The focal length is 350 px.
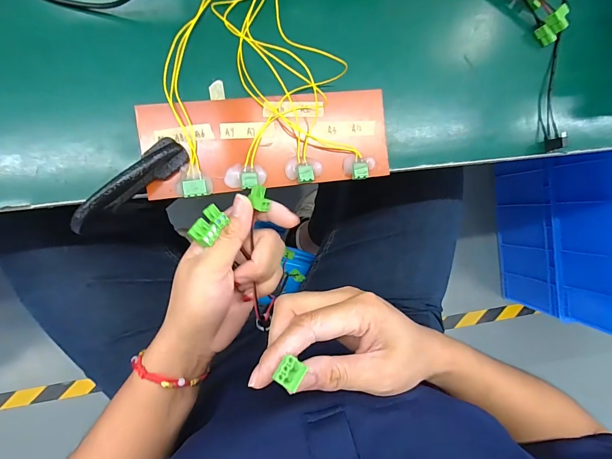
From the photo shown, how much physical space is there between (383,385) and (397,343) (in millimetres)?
29

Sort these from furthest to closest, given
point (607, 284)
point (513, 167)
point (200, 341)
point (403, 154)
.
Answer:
1. point (513, 167)
2. point (607, 284)
3. point (403, 154)
4. point (200, 341)

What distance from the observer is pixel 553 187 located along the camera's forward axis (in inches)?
35.81

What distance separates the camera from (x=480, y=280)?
1156 millimetres

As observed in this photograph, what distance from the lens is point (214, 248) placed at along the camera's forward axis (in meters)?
0.259

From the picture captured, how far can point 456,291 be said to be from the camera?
45.45 inches

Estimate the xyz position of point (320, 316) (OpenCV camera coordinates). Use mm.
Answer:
(9, 55, 219)

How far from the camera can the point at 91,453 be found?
0.888 feet

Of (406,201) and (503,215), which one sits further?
(503,215)

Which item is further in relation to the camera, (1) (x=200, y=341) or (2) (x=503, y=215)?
(2) (x=503, y=215)

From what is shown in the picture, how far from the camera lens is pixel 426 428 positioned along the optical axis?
219 millimetres

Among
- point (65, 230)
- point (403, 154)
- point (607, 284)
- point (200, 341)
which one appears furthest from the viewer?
point (607, 284)

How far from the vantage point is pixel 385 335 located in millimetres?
233

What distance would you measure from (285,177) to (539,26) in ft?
0.903

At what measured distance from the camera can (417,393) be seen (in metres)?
0.246

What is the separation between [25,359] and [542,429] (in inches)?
48.25

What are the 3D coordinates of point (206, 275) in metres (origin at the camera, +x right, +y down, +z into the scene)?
(-0.073, 0.033, 0.253)

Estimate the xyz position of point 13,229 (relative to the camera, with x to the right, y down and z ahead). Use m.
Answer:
(-0.337, 0.000, 0.397)

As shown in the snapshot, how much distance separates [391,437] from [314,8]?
1.408ft

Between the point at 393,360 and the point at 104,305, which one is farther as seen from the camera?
the point at 104,305

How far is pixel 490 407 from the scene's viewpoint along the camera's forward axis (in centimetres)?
28.4

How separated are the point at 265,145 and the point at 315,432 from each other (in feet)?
0.691

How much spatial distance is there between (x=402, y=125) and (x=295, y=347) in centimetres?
21.3
